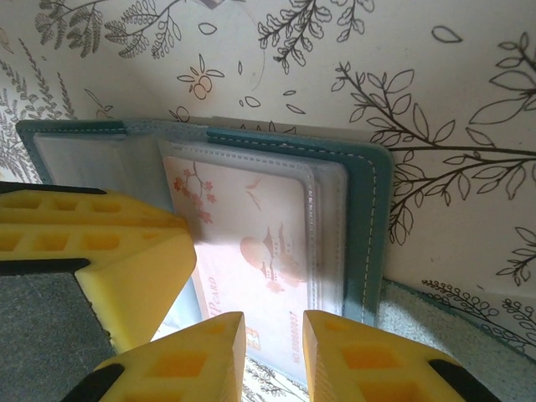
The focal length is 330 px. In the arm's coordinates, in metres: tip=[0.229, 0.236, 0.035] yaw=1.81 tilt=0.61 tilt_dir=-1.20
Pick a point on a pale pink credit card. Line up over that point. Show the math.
Pale pink credit card: at (246, 215)
Going straight down, the gripper lands at: (301, 292)
Error right in the picture ≈ -0.019 m
Error up in the picture ≈ 0.023 m
Picture right, in the arm's axes = (cos(yaw), sin(yaw)) = (cos(1.81), sin(1.81)) = (-0.237, 0.972)
Picture up, in the arm's axes = (-sin(yaw), cos(yaw)) = (-0.972, -0.237)
Move = error right · picture right + error up · picture up = -0.019 · (-0.237, 0.972) + 0.023 · (-0.972, -0.237) = (-0.018, -0.024) m
Target = tip + move = (0.229, 0.236) + (-0.018, -0.024) = (0.211, 0.212) m
Distance to move = √((-0.018)² + (-0.024)²) = 0.030 m
Lined up to begin with (within 0.02 m)? 0.030 ≥ 0.02, so no
